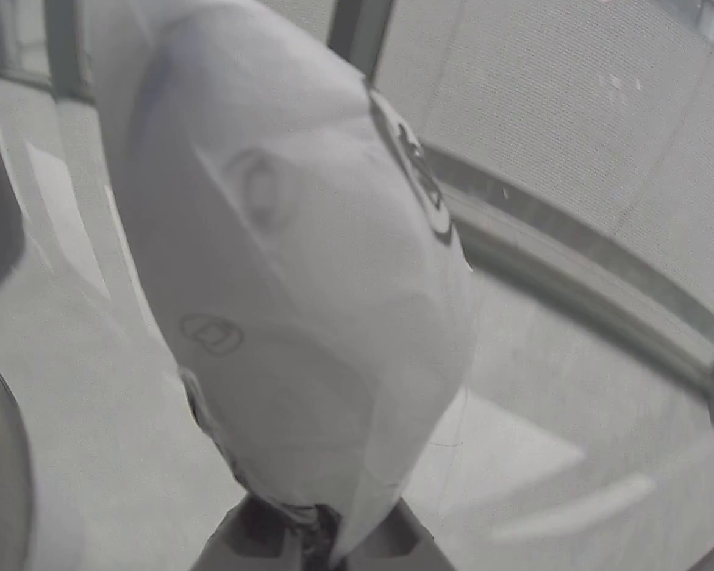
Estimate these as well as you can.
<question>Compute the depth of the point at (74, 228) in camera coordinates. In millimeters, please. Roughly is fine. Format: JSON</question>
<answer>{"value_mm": 516}</answer>
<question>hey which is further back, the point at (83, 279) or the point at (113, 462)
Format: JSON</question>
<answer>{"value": "point at (83, 279)"}</answer>
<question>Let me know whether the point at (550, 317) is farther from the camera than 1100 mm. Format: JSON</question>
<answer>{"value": false}</answer>
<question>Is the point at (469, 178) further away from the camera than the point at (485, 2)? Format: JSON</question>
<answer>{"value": true}</answer>
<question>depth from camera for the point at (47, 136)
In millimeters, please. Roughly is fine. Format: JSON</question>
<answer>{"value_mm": 735}</answer>
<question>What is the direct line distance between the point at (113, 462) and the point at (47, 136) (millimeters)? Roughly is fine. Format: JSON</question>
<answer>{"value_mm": 1201}</answer>
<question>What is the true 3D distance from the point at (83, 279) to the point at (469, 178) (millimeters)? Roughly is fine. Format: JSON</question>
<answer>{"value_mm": 874}</answer>
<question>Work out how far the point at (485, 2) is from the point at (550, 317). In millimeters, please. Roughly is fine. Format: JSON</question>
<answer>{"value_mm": 729}</answer>
